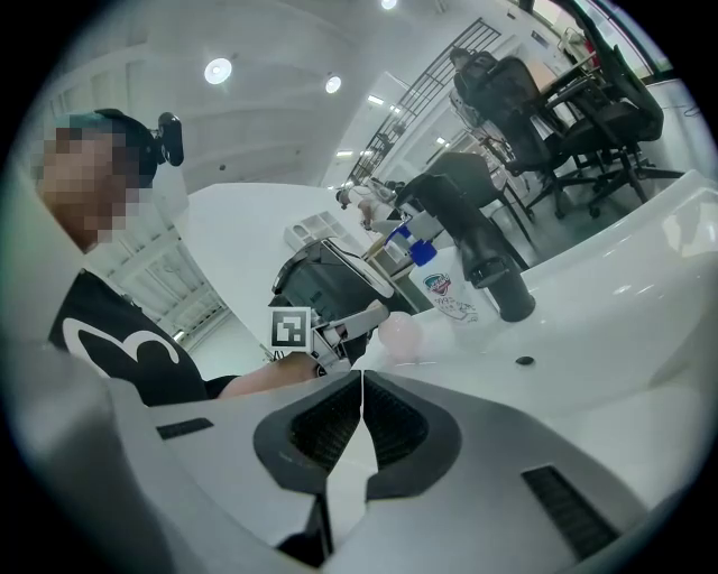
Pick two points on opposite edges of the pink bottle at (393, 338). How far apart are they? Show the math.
True size ≈ 8.2 cm
Edge pixels: (378, 338), (423, 338)
Apparent size = 423 - 378 = 45 px
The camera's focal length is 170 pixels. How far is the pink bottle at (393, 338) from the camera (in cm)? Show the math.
Depth = focal length · true size / apparent size = 170 · 8.2 / 45 = 31.0 cm
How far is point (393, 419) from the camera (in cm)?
7.3
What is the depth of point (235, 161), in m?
3.626
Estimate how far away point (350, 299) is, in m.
1.259
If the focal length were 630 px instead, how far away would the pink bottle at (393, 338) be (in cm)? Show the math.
Depth = focal length · true size / apparent size = 630 · 8.2 / 45 = 114.8 cm
